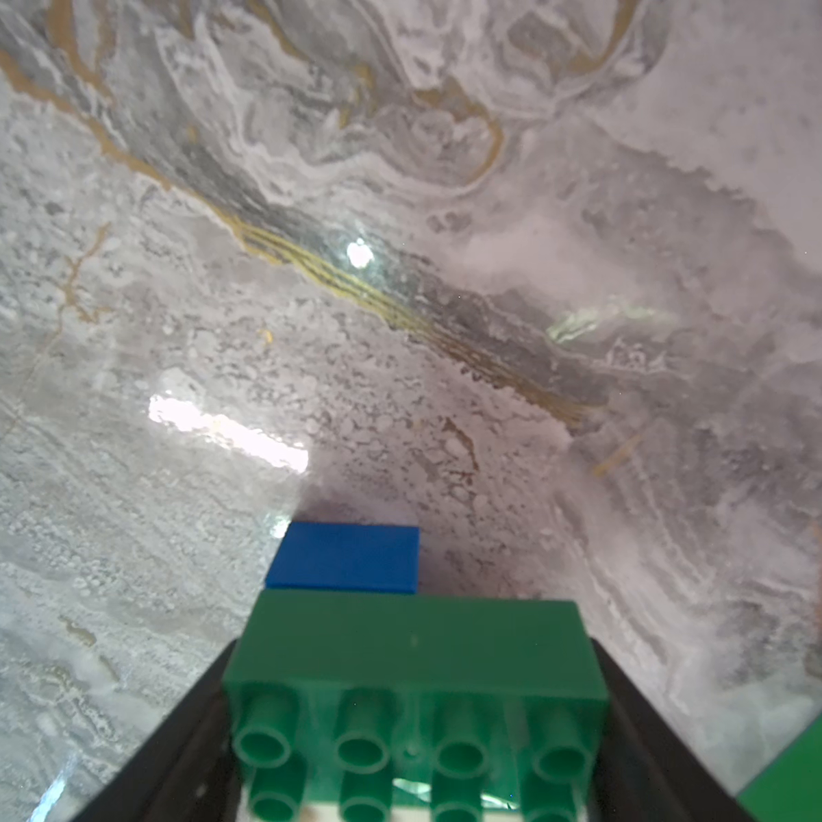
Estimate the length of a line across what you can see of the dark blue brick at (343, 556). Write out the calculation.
Real size ~ 3.2 cm
Endpoints: (275, 554), (418, 560)
Size in the image = sqrt((418 - 275)**2 + (560 - 554)**2) = 143 px
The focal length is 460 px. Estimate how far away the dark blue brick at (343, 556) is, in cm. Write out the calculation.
Distance from the camera = focal length * real size / size in the image = 460 * 3.2 / 143 = 10.3 cm
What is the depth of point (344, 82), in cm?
7.8
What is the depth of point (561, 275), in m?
0.088
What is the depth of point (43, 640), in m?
0.134
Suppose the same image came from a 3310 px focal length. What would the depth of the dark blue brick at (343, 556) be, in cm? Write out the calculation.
Distance from the camera = focal length * real size / size in the image = 3310 * 3.2 / 143 = 74.1 cm
